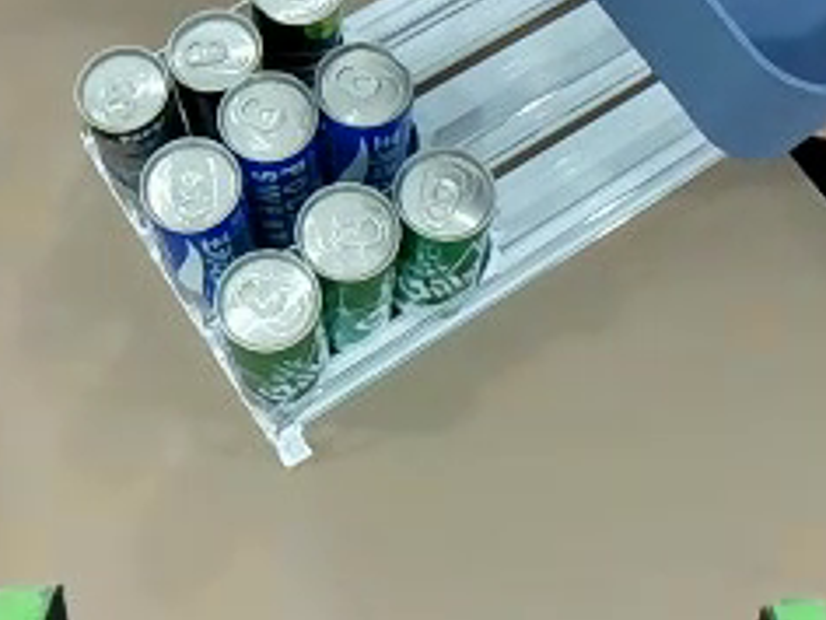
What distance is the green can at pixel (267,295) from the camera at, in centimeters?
Estimated at 60.7cm.

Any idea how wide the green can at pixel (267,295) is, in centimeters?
Close to 4.8cm.

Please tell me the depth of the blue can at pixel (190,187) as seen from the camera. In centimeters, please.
Maybe 62.6cm.

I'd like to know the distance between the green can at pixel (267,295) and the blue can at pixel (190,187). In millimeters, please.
I get 70mm.

